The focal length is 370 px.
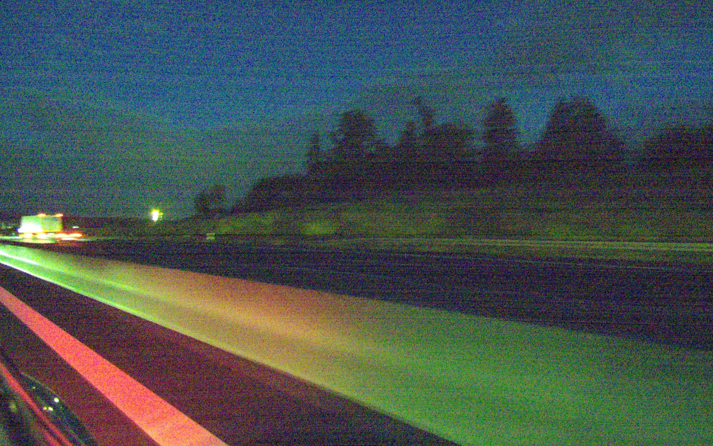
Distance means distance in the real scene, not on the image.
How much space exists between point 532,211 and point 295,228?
74.2 ft

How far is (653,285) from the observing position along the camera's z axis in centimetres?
944

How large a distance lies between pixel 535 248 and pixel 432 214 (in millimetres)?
11147

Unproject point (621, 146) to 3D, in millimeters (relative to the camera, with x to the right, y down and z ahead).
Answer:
(33258, -8917, 45552)

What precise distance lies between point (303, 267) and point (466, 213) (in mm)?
17406

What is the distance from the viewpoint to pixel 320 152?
259 feet

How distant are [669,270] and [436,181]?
39.2m

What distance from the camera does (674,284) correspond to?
9.40 meters

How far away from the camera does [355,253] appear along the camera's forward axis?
2116 cm

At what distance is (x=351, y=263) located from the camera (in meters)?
16.1

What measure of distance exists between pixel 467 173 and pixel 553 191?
23756 millimetres

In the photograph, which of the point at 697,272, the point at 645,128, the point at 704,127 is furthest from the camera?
the point at 645,128

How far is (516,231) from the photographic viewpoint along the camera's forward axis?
2367 centimetres

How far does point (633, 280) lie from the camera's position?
33.8ft

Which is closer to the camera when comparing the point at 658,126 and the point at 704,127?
the point at 704,127

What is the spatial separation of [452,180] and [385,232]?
588 inches

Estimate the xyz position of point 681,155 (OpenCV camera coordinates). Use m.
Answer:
(29.92, -5.82, 33.55)

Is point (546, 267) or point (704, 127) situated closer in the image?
point (546, 267)

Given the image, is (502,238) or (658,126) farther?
(658,126)

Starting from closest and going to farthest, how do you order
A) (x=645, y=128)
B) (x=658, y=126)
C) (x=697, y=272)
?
(x=697, y=272) < (x=645, y=128) < (x=658, y=126)

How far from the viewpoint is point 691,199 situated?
20.3 meters

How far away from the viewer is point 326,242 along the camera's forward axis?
28.6 m

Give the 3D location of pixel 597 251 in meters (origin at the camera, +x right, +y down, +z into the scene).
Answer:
(12.98, 1.53, 19.50)
